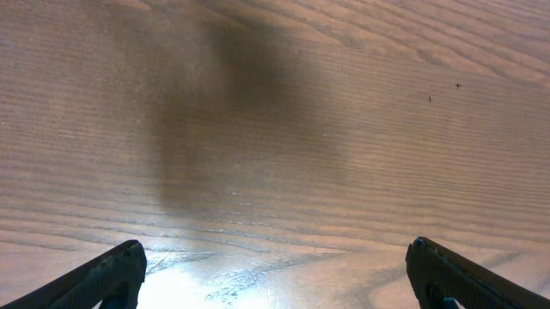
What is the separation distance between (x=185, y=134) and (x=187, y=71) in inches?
1.93

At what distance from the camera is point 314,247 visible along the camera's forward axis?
228 millimetres

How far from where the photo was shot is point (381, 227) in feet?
0.800

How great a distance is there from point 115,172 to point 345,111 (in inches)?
7.41

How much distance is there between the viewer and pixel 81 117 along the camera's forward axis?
19.5cm

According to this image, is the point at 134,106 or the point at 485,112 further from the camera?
the point at 485,112

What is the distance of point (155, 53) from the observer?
21.0 centimetres

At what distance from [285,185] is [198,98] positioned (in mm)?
97

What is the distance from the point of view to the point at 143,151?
0.203 metres

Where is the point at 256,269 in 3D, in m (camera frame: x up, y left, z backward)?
(-0.089, 0.016, -0.215)

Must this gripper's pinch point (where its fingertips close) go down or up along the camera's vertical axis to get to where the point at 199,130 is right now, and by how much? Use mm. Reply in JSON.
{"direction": "up", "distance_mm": 53}

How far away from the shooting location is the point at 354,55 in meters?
0.251

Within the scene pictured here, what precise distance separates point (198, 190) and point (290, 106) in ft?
0.329

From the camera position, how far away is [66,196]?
18.9cm

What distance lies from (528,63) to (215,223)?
366 mm

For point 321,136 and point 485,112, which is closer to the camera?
point 321,136

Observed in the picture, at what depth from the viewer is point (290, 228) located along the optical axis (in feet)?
0.735

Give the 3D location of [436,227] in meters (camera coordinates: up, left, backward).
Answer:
(-0.067, -0.149, -0.258)

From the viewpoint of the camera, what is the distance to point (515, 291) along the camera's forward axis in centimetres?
5.9

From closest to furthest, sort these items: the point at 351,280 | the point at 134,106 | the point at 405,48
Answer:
the point at 134,106 → the point at 351,280 → the point at 405,48

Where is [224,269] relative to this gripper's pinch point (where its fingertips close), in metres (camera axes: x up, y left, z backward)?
(-0.052, 0.039, -0.115)

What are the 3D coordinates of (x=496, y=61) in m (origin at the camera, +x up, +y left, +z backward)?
(0.099, -0.231, -0.291)

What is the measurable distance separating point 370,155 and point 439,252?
0.569 feet

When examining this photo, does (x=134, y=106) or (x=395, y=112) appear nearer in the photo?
(x=134, y=106)

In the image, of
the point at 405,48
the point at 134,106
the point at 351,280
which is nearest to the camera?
the point at 134,106

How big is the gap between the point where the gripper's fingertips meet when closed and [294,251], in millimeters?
136

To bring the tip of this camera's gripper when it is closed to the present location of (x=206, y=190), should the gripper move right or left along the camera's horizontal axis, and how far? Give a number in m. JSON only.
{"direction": "left", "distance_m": 0.052}
